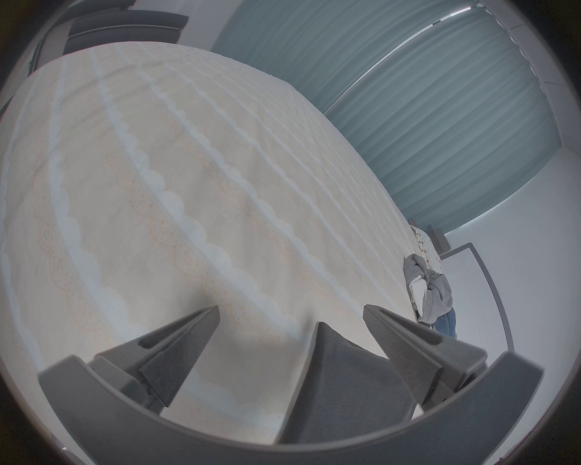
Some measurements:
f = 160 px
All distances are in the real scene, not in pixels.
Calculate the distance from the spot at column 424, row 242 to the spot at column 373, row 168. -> 77.8 centimeters
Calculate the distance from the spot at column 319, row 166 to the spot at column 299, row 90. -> 139.7 centimeters
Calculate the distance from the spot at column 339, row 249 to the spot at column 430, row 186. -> 159.7 centimeters
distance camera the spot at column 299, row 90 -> 112.3 centimeters
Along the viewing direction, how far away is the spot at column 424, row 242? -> 95.2 centimeters
